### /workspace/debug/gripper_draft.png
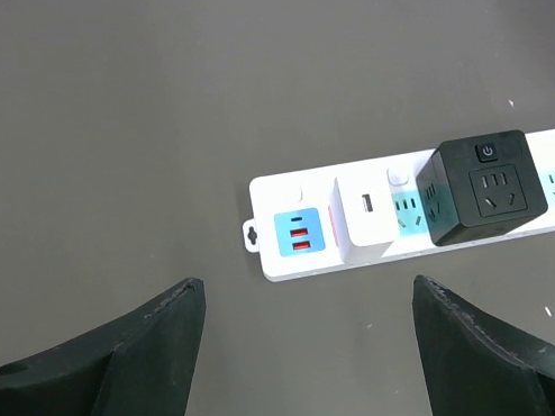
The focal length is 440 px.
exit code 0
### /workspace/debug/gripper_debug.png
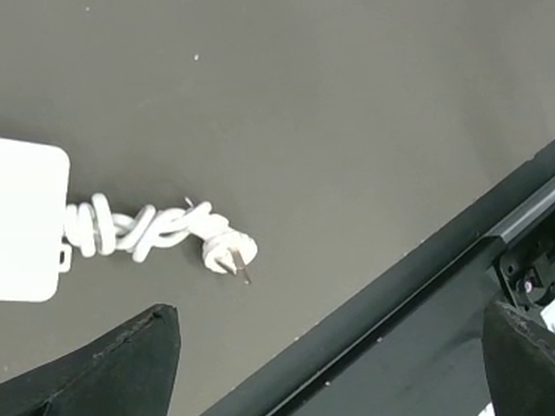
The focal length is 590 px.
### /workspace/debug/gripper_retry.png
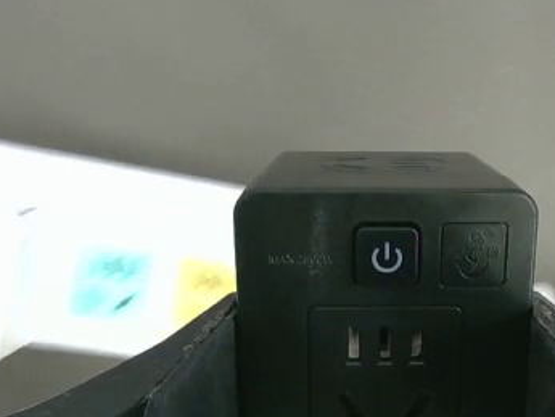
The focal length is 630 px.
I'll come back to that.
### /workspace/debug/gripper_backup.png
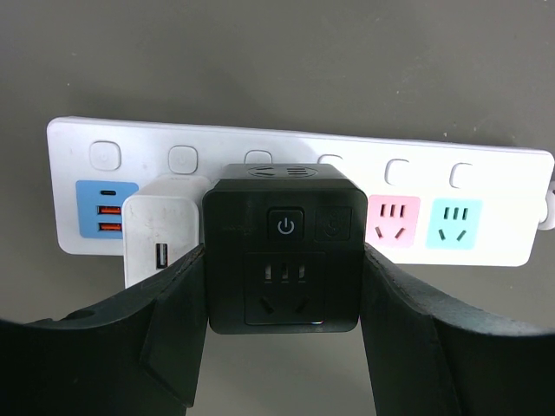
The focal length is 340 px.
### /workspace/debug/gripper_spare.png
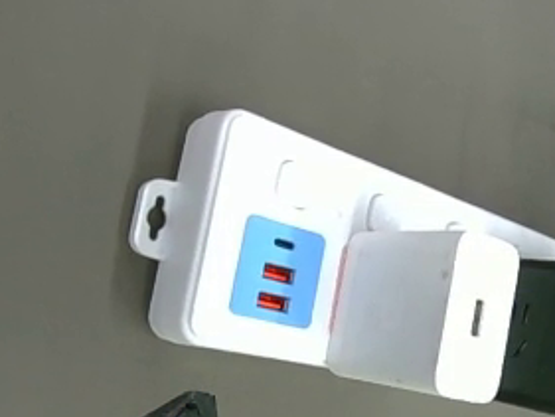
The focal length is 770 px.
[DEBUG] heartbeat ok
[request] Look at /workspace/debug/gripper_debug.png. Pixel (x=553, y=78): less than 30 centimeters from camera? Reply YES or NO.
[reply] NO.
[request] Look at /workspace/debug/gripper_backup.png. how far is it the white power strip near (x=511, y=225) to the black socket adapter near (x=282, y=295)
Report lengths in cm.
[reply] 17.8 centimeters.
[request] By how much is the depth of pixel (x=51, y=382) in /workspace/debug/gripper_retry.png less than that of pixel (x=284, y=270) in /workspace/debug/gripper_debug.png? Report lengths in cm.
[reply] 9.4 centimeters.
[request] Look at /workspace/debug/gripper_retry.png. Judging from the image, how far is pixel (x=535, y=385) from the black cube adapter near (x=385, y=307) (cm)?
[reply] 3.4 centimeters.
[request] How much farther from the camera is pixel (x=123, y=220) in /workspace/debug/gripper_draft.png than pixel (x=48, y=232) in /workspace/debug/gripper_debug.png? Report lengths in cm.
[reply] 6.3 centimeters.
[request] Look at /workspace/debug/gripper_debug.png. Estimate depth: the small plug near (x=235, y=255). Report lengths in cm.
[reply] 35.8 centimeters.
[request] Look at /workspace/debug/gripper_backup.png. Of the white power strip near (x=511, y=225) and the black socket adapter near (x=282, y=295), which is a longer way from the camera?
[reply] The white power strip.
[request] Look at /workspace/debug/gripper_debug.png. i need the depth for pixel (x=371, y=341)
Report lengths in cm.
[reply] 42.8 centimeters.
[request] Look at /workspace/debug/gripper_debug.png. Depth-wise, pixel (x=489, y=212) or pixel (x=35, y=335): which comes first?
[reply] Pixel (x=35, y=335).
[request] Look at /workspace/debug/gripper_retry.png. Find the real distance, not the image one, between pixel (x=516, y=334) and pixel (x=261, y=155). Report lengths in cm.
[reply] 21.1 centimeters.
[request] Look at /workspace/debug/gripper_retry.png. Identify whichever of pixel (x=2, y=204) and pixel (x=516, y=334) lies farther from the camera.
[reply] Pixel (x=2, y=204).
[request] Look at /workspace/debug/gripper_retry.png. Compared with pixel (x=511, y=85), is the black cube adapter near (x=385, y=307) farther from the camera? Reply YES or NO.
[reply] NO.
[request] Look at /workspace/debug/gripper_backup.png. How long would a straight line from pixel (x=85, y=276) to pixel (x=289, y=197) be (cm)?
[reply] 18.5 centimeters.
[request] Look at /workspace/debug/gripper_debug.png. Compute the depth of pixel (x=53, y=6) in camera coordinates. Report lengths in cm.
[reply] 33.6 centimeters.
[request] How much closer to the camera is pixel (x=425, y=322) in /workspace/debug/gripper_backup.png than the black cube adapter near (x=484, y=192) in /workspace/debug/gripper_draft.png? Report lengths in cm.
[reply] 19.8 centimeters.
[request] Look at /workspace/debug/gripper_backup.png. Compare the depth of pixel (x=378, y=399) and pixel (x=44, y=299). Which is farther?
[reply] Pixel (x=44, y=299).
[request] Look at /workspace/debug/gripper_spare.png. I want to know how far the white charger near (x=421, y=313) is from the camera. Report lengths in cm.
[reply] 24.2 centimeters.
